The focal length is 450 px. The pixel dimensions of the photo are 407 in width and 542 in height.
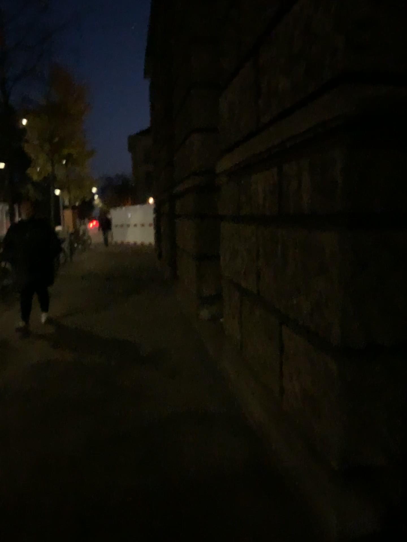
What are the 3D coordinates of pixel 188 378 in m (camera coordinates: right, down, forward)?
(-0.11, 0.93, 3.70)

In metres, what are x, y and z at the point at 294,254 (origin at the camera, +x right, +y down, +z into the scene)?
(0.44, -0.05, 2.19)

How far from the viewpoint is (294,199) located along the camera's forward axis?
2178mm

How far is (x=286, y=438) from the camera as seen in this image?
2371mm

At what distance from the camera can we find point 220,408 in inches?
123

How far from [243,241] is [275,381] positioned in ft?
3.42

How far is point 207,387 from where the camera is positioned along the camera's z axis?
11.5ft

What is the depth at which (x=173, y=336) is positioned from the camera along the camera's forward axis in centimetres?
493

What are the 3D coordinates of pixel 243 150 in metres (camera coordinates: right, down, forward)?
(0.25, -0.69, 2.74)

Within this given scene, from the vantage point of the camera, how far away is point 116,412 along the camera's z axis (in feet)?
10.2

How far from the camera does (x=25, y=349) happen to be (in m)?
4.73

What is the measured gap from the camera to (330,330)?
1771mm

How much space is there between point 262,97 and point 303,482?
198 centimetres

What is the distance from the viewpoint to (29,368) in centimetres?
412

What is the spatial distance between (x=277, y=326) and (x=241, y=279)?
827 millimetres
